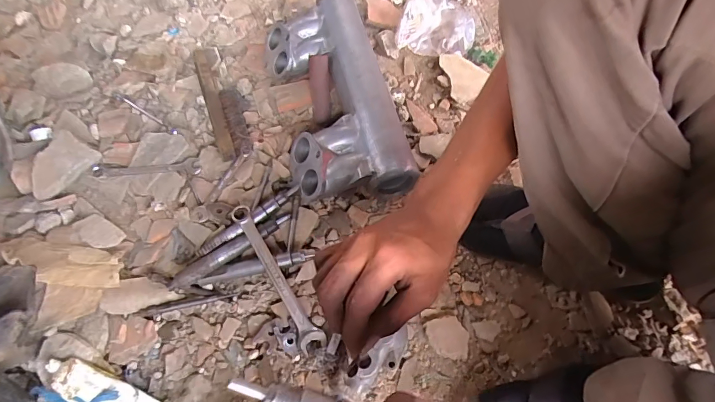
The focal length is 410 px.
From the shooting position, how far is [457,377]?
476 mm

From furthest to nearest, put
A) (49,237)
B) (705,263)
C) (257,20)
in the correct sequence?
(257,20), (49,237), (705,263)

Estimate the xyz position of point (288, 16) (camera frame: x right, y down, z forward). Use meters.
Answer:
(-0.127, -0.338, 0.747)

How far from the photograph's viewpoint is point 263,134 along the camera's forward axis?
2.012 feet

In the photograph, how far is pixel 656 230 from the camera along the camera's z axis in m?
0.339

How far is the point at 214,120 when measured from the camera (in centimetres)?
61.1

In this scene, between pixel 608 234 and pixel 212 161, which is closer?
pixel 608 234

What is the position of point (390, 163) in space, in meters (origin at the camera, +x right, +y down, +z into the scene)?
(0.042, -0.048, 0.520)

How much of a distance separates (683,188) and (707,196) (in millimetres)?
14

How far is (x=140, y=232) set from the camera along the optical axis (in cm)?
55.3

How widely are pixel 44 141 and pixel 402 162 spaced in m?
0.533

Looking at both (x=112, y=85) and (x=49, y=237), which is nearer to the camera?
(x=49, y=237)

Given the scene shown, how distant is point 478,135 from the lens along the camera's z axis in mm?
348

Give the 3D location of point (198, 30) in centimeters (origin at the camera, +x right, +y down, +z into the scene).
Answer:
(-29.1, -31.1, 74.3)

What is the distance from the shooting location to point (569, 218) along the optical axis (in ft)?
1.111

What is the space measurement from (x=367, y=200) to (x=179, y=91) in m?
0.361

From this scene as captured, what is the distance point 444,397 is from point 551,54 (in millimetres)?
387

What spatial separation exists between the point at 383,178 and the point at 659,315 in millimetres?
384

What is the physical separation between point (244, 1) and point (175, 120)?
293 millimetres

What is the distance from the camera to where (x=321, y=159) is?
545mm

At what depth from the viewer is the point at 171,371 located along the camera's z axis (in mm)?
471

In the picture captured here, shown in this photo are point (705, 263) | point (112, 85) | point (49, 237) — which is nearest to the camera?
point (705, 263)
